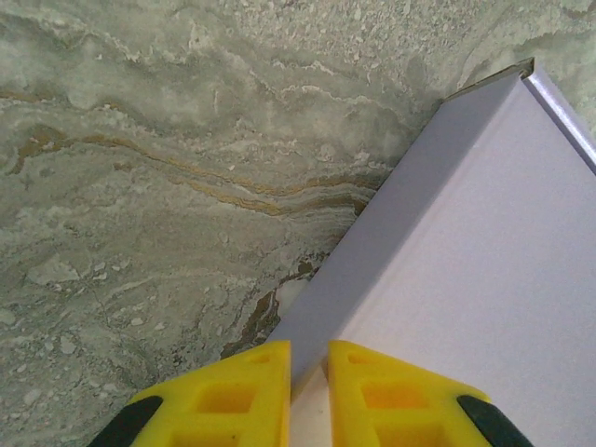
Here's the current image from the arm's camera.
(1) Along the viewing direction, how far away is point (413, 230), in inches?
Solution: 4.1 inches
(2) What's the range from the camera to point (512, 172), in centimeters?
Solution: 11.6 centimeters
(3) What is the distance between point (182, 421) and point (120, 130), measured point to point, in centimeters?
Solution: 7.6 centimeters
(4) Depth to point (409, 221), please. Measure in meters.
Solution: 0.107 meters
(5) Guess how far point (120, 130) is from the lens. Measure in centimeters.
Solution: 9.8 centimeters
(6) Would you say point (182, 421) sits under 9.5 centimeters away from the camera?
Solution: Yes
